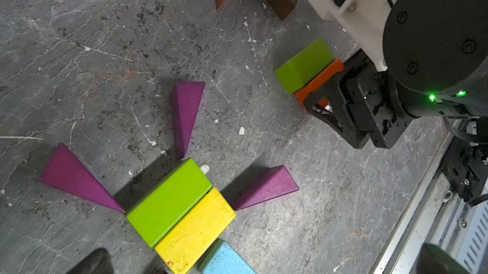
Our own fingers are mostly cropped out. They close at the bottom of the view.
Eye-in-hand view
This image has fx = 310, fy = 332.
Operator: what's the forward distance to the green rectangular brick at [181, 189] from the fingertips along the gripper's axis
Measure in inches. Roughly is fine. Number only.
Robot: 5
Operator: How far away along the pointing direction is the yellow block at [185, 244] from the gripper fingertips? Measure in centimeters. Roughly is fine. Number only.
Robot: 9
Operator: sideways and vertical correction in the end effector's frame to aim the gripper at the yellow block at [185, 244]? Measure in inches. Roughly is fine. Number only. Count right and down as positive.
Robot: (-2, 4)
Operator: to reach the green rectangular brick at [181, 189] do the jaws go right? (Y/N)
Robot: N.
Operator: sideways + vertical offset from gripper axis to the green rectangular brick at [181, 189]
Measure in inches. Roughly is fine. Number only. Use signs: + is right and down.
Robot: (-2, 3)
